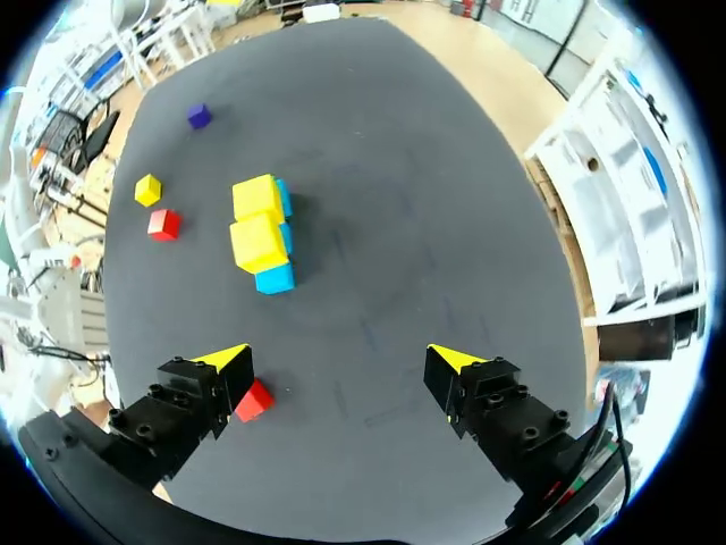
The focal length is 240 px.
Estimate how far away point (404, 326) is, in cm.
22.3
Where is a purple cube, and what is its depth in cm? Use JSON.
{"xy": [197, 116], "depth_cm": 26.6}
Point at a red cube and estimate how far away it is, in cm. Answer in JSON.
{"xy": [165, 221], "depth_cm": 22.2}
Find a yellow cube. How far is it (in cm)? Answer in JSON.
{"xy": [258, 244], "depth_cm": 14.9}
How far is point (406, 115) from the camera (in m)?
0.28
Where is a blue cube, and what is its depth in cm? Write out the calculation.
Pixel: (276, 281)
Opposite edges: (257, 286), (293, 275)
Span in pixels = sqrt((293 - 257)**2 + (286 - 275)**2) = 38 px
Physical span ~ 3.4 cm
Depth = focal length * physical span / span in pixels = 240 * 3.4 / 38 = 21.5 cm
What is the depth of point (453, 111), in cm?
28.4
